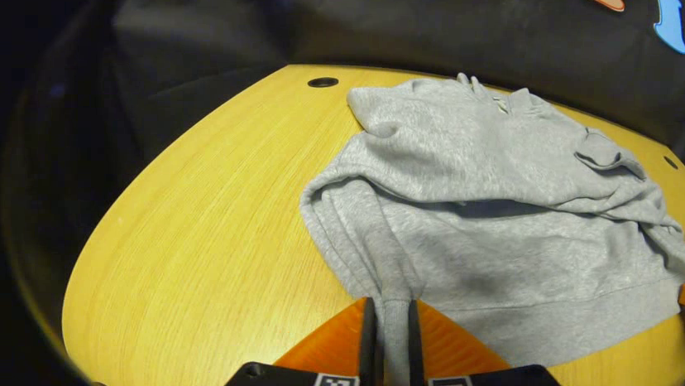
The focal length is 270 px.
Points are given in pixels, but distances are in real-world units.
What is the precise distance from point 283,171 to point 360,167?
0.084 meters

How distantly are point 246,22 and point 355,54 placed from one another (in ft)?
0.827

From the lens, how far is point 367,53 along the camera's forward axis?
1.547ft

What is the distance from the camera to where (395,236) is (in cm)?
17.4

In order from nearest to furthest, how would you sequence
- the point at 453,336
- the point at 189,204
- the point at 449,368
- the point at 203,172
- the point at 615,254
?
the point at 449,368
the point at 453,336
the point at 615,254
the point at 189,204
the point at 203,172

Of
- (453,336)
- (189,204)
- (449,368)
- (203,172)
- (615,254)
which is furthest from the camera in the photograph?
(203,172)

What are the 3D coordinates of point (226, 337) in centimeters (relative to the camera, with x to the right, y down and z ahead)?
(-8.0, 10.1, 13.4)

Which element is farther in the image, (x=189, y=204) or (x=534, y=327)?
(x=189, y=204)

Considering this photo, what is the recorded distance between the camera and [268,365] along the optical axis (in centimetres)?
7.1

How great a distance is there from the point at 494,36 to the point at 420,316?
1.801 ft

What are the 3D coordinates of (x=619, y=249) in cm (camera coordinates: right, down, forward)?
(23.3, 5.6, 12.7)

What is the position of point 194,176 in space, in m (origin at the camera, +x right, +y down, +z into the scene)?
(-0.164, -0.021, 0.257)

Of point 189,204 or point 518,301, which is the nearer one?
point 518,301

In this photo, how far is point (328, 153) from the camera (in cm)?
27.0

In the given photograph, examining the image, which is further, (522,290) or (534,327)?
(522,290)

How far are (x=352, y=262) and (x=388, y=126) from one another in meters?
0.137

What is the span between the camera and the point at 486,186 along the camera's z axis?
0.567 ft

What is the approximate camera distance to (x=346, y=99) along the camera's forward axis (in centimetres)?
37.5

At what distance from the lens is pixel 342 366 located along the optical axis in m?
0.078

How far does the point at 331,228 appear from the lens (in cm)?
18.5

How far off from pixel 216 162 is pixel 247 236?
0.419 ft

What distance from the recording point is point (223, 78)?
0.504 meters

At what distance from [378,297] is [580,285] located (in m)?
0.146
